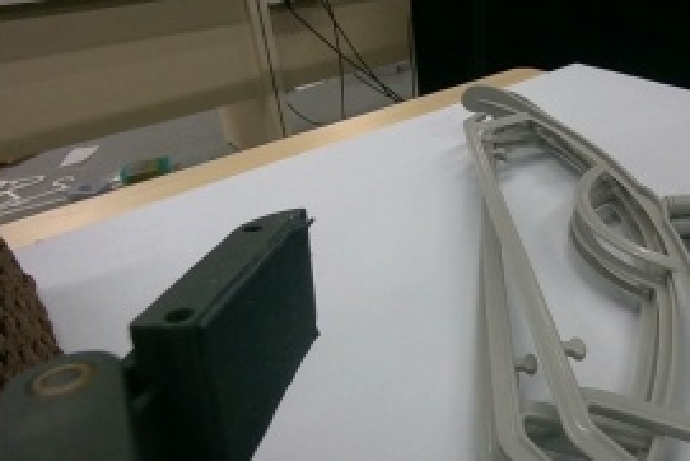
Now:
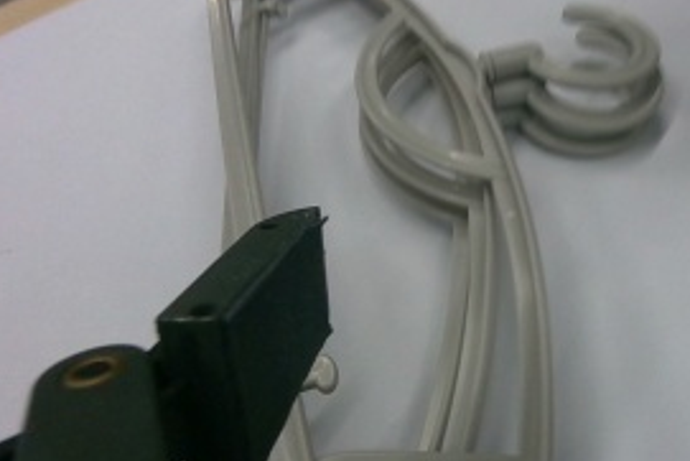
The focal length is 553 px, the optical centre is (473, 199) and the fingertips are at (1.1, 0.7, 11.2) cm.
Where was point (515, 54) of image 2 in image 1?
[689, 200]
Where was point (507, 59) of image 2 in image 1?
[684, 202]
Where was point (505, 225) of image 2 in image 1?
[685, 304]
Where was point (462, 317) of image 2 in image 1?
[652, 358]
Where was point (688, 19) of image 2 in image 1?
out of view
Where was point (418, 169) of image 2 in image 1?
[617, 261]
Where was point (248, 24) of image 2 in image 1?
[489, 160]
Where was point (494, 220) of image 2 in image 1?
[676, 297]
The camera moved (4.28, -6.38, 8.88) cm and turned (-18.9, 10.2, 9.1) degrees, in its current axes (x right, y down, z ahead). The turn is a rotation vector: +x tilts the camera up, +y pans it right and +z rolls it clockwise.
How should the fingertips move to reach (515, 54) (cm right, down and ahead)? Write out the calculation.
In image 1: (689, 200)
Lens distortion: small
Corrected for the turn = (689, 200) rotated by (18.9, -10.2, -9.1) degrees = (574, -12)
Shift in y = -12 − 54 = -66 px
Pixels from centre = -12 − 199 = -211 px
Depth = (focal length × move down − pixels from centre × move ahead) ÷ shift = (553 × (-6.38) − (-211) × 8.88) ÷ (-66) = (-3528.14 − (-1873.68)) ÷ (-66) = -1654.46 ÷ (-66) = 25.1 cm
Right of the camera = (x − centre x) × depth ÷ focal length = (515 − 473) × 25.1 ÷ 553 = 1.9 cm
Down from the camera = (y − centre y) × depth ÷ focal length = (54 − 199) × 25.1 ÷ 553 = -6.6 cm
Offset = (right, down, depth) − fingertips = (1.9, -6.6, 25.1) − (1.1, 0.7, 11.2) = (0.8, -7.3, 13.9) cm
Between the fingers? no
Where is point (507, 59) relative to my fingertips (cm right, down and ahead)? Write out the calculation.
In image 1: (684, 202)
Lens distortion: small
Corrected for the turn = (684, 202) rotated by (18.9, -10.2, -9.1) degrees = (570, -9)
Shift in y = -9 − 59 = -68 px
Pixels from centre = -9 − 199 = -208 px
Depth = (focal length × move down − pixels from centre × move ahead) ÷ shift = (553 × (-6.38) − (-208) × 8.88) ÷ (-68) = (-3528.14 − (-1847.04)) ÷ (-68) = -1681.1 ÷ (-68) = 24.7 cm
Right of the camera = (x − centre x) × depth ÷ focal length = (507 − 473) × 24.7 ÷ 553 = 1.5 cm
Down from the camera = (y − centre y) × depth ÷ focal length = (59 − 199) × 24.7 ÷ 553 = -6.3 cm
Offset = (right, down, depth) − fingertips = (1.5, -6.3, 24.7) − (1.1, 0.7, 11.2) = (0.4, -7.0, 13.5) cm
Between the fingers? no
